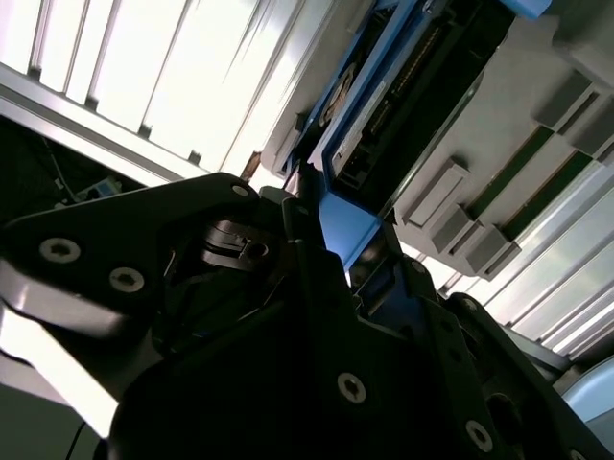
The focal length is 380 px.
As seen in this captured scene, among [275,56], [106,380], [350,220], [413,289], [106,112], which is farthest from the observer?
[106,112]

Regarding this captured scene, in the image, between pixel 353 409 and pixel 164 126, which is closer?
pixel 353 409

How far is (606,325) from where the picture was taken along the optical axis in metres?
0.353

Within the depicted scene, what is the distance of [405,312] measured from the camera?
102mm

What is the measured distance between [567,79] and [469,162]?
0.253 feet

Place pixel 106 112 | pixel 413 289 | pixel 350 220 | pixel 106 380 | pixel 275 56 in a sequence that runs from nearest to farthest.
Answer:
pixel 106 380
pixel 413 289
pixel 350 220
pixel 275 56
pixel 106 112

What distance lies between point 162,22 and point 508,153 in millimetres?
250

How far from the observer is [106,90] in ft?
0.859

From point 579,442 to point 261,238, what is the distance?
8.7 centimetres

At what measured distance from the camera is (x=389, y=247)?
12.4 centimetres

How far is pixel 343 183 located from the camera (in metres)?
0.128

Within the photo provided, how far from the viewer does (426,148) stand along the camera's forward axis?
4.74 inches

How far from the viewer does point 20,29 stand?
0.244 m

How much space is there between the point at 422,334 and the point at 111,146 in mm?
273

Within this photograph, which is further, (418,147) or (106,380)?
(418,147)

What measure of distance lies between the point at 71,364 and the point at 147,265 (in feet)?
0.065

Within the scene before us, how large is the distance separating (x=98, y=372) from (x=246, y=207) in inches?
2.23

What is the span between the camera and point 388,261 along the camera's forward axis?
4.84 inches

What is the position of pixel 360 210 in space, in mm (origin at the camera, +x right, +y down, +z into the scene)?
(18, -6, 126)

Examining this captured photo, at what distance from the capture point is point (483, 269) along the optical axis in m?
0.291

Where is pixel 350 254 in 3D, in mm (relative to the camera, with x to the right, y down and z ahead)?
(16, 9, 135)

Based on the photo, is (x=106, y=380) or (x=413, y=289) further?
(x=413, y=289)

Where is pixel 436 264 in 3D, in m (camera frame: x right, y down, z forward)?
(0.112, 0.031, 0.325)
